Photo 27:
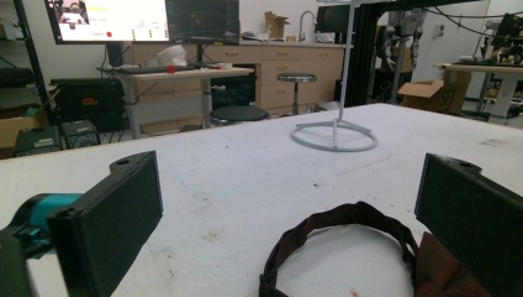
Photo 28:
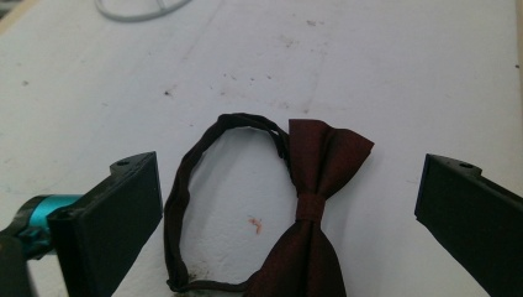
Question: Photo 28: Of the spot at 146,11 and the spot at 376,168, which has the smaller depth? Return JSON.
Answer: {"value": "spot at 376,168"}

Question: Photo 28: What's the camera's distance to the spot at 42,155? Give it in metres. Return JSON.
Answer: {"value_m": 0.21}

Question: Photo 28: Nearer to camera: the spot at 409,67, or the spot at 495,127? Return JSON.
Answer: {"value": "spot at 495,127"}

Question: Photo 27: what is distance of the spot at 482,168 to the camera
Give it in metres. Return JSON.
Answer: {"value_m": 0.33}

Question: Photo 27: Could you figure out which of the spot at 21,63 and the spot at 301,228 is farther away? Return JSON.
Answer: {"value": "spot at 21,63"}

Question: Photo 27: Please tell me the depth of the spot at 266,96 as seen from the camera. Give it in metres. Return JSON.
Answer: {"value_m": 3.33}

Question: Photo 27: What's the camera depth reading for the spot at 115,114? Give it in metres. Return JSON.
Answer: {"value_m": 2.46}

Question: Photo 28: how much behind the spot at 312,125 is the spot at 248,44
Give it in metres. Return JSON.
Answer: {"value_m": 0.07}

